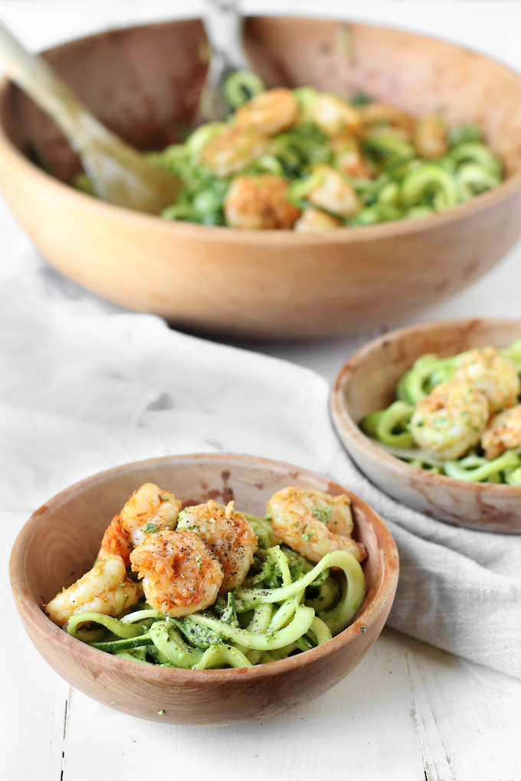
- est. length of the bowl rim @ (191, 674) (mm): 152
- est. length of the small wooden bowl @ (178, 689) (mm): 153
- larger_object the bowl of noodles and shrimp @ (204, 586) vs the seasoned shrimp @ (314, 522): bowl of noodles and shrimp
